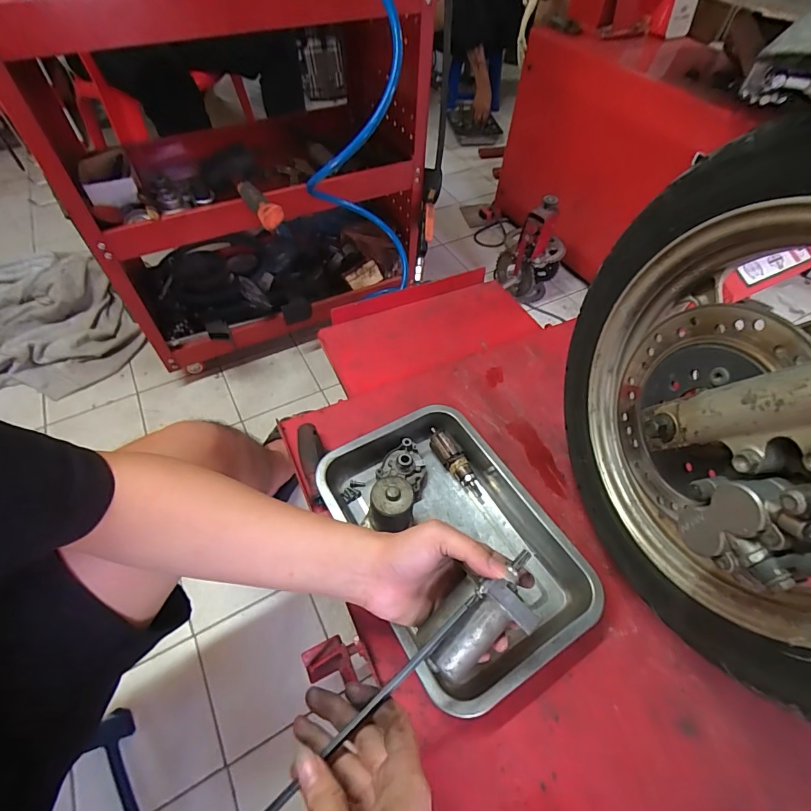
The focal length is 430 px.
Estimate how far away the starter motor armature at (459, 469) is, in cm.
55.6
